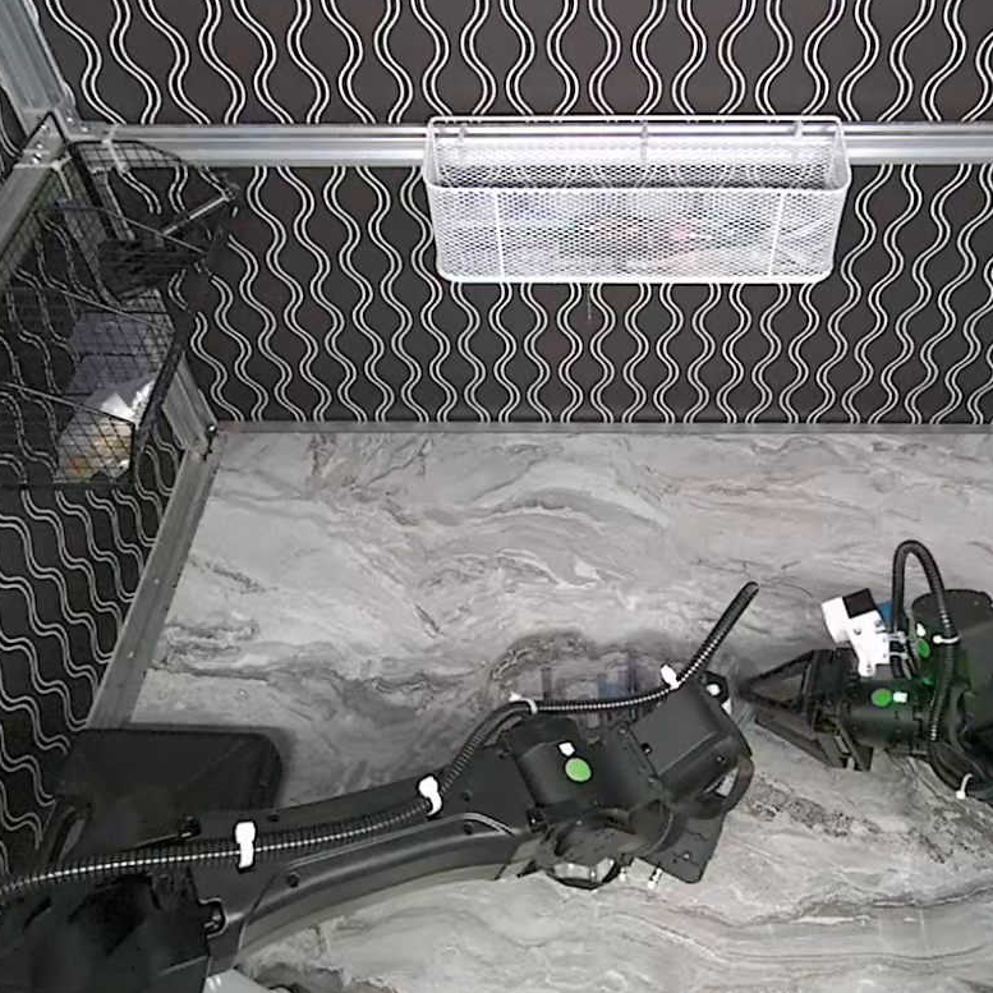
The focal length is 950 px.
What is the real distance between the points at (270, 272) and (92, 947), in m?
0.82
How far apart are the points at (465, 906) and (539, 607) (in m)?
0.33
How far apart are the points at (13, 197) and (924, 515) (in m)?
1.01
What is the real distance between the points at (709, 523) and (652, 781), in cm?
58.3
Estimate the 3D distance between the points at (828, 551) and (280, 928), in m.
0.80
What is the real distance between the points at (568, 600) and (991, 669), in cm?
49.9
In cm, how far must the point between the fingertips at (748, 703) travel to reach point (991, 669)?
22.1
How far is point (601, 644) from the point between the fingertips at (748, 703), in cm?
23.3
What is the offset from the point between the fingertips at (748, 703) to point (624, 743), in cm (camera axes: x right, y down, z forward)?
-11.4, -1.8, -23.5
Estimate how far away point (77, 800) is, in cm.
87.2
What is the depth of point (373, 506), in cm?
115.6
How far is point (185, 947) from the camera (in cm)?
41.0
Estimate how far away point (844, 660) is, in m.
0.77
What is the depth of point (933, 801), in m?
0.92
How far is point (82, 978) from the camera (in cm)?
44.4
